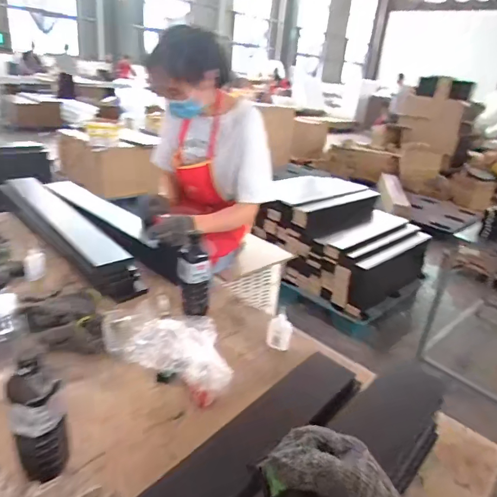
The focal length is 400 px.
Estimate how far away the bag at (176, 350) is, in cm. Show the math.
Edges: (103, 318), (233, 375)
Real size ≈ 27.5 cm
Apparent size = √((233 - 103)² + (375 - 318)²) = 142 px
Distance = focal length × real size / apparent size = 400 × 27.5 / 142 = 77.5 cm
